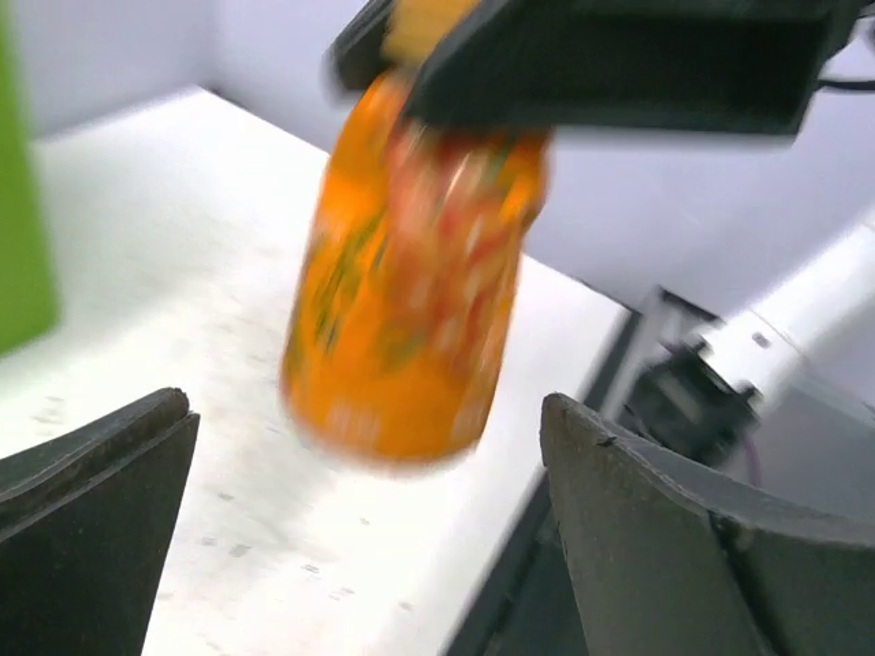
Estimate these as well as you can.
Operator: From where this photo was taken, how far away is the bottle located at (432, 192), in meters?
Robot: 0.116 meters
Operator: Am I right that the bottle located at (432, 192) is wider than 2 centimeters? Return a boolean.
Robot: True
